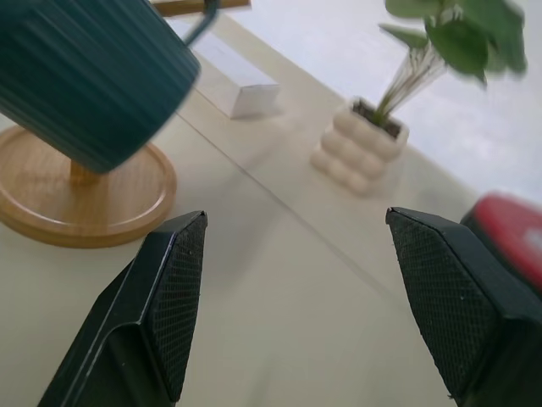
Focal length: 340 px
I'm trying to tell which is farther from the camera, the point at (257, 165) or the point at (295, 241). the point at (257, 165)
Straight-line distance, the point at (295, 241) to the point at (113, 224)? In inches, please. 6.2 inches
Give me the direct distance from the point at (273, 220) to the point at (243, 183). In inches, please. 2.1 inches
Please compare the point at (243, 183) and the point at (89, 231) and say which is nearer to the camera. the point at (89, 231)
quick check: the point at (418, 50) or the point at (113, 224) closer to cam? the point at (113, 224)
